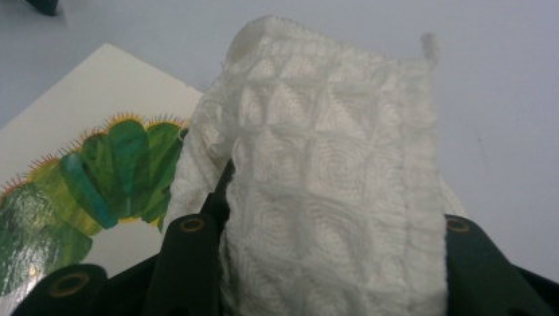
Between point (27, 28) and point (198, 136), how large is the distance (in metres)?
0.153

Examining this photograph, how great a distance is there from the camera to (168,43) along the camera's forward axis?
0.168 meters

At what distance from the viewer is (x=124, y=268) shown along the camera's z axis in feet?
0.329

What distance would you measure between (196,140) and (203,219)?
1.23 inches

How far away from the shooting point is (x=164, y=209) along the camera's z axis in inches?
4.12

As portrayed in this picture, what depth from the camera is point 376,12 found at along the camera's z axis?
0.188m

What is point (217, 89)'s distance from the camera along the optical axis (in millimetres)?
96

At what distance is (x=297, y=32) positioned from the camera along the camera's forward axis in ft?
0.286

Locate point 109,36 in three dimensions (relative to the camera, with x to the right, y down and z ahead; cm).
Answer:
(-9.9, -7.0, 16.8)

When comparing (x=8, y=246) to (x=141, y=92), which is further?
(x=141, y=92)

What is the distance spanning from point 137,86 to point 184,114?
28mm

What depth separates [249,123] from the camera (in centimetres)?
7.6

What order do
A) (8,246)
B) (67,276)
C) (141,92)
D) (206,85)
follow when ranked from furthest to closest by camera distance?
(206,85)
(141,92)
(8,246)
(67,276)

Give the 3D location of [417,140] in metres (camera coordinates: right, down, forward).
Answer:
(0.033, -0.004, 0.070)

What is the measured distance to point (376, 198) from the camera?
6.4 centimetres

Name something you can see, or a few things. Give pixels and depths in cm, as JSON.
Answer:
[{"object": "white cloth", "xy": [331, 179], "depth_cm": 6.6}]

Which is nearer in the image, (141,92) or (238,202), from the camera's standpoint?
(238,202)

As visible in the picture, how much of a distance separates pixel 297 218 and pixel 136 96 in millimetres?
104
